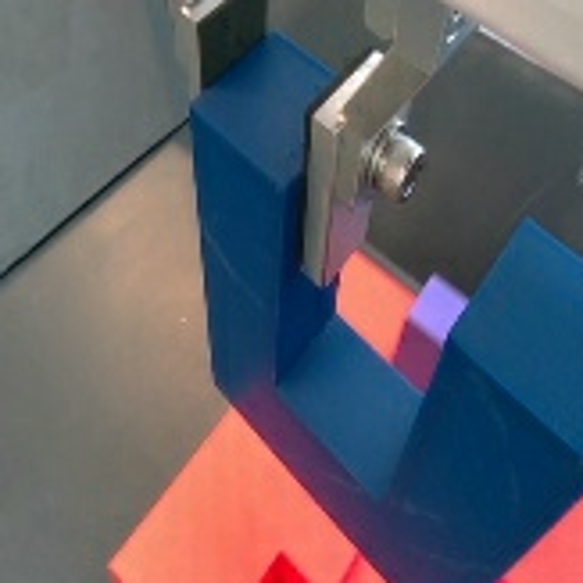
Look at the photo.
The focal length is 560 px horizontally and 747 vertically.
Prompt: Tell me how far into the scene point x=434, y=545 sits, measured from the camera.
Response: 15.0 cm

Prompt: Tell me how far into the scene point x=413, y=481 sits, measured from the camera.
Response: 14.2 cm

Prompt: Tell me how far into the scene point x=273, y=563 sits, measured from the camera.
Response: 29.1 cm

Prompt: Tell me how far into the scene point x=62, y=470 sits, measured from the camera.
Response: 35.5 cm

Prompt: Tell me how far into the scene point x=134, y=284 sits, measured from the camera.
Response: 43.8 cm

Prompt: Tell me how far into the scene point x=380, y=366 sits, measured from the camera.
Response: 18.3 cm

